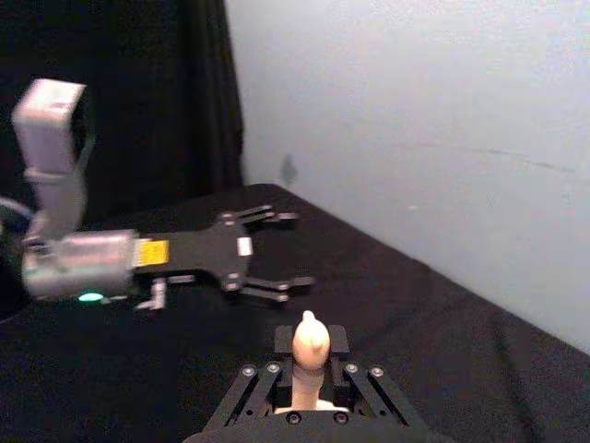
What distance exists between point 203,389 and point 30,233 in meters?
0.200

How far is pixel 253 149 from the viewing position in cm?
88.9

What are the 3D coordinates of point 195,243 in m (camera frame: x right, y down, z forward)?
(-0.085, 0.019, 0.316)

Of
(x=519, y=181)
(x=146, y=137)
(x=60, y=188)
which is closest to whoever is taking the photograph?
(x=60, y=188)

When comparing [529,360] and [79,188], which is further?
[529,360]

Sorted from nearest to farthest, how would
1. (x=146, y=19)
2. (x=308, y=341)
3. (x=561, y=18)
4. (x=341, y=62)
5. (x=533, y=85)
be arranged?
(x=308, y=341) → (x=561, y=18) → (x=533, y=85) → (x=341, y=62) → (x=146, y=19)

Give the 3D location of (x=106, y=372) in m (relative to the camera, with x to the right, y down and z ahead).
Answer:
(-0.188, 0.151, 0.362)

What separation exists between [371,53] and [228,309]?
0.391 metres

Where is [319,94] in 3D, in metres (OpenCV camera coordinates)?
(0.045, -0.217, 0.619)

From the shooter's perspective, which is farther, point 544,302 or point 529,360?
point 544,302

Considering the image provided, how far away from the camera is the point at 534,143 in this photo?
35.6cm

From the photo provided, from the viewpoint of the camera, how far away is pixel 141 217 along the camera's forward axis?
0.732m

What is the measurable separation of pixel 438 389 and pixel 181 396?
9.33 inches

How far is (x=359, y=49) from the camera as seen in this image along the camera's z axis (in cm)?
51.4

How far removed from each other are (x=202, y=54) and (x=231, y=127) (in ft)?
0.571

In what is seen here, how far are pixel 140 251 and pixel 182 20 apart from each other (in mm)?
699

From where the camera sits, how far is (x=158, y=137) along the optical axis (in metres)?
0.867

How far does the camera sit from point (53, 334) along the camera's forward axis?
0.413m

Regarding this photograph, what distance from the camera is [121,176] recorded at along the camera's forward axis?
2.807 feet

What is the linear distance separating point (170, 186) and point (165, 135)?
13.1cm

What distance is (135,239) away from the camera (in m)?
0.308

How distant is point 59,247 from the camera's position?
273 mm
